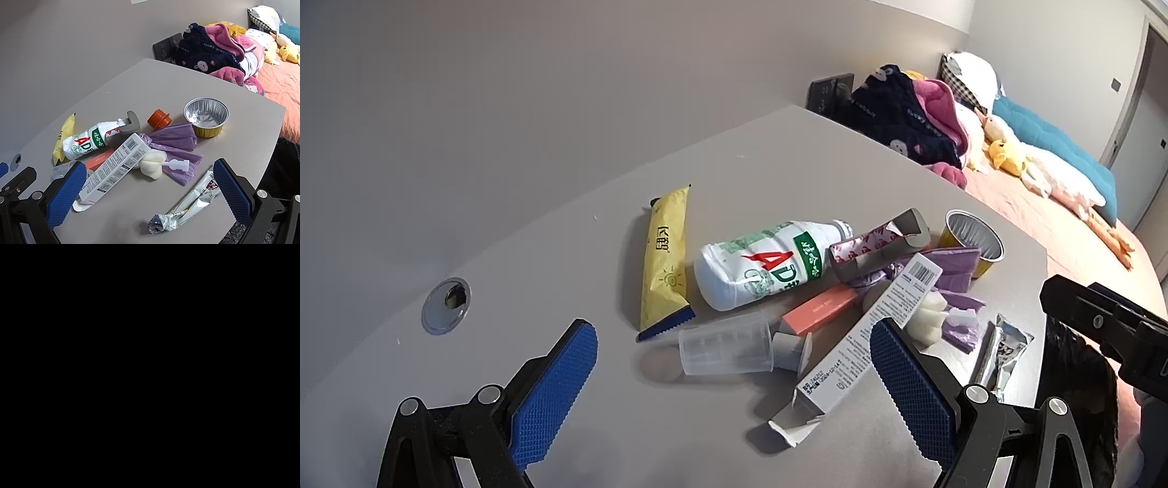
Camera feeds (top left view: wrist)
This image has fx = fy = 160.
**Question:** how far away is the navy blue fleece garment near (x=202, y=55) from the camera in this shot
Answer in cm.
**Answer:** I'd say 50.4 centimetres.

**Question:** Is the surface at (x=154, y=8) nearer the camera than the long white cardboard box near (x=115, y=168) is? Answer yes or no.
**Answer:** no

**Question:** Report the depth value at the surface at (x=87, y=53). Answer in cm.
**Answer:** 40.2 centimetres, roughly.

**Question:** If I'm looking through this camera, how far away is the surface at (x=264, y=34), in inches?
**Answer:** Maybe 38.7 inches.

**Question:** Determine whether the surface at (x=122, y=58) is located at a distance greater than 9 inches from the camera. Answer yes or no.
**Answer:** yes

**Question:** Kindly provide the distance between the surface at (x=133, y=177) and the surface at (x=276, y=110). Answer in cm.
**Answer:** Somewhere around 33.6 centimetres.

